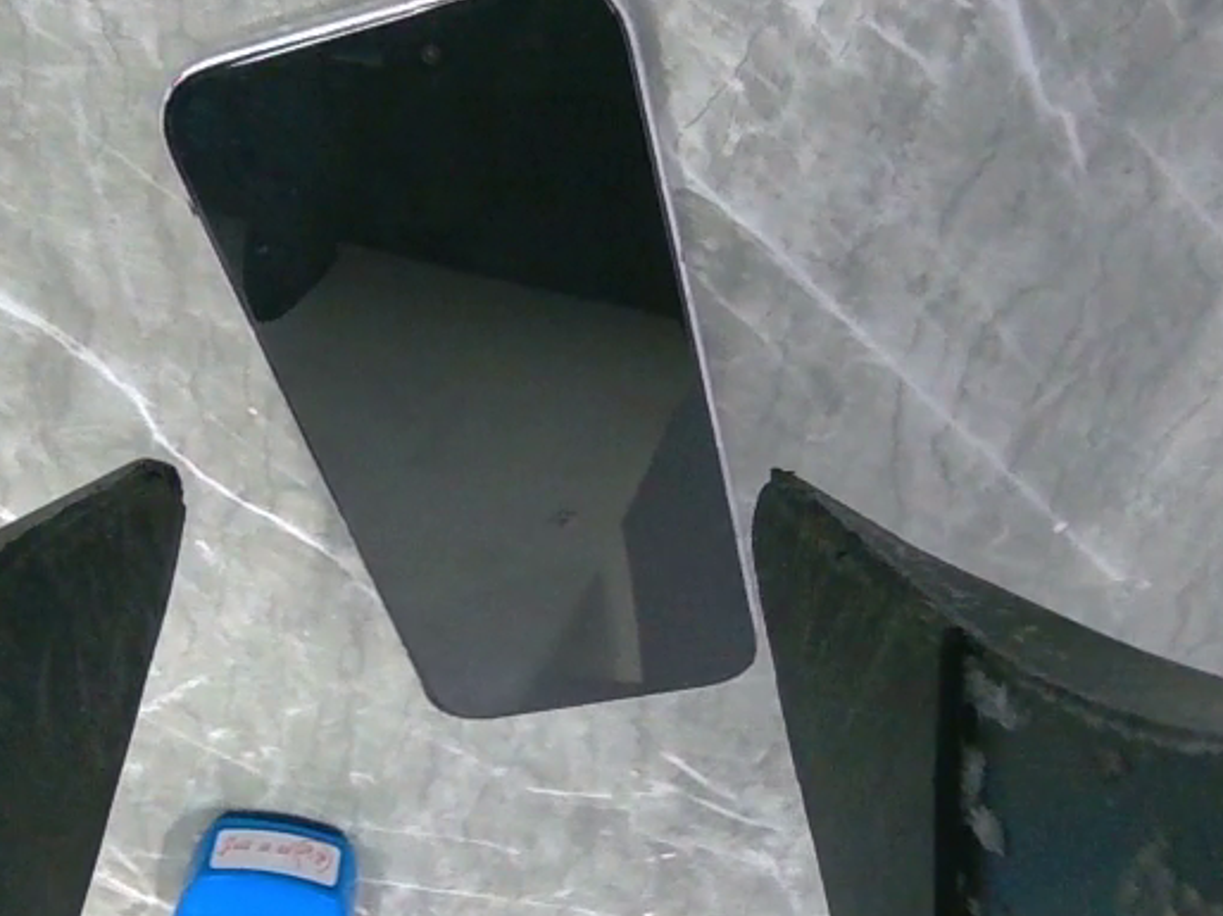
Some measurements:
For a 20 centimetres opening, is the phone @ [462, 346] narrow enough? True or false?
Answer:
True.
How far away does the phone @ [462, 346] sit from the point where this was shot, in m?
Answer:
0.170 metres.
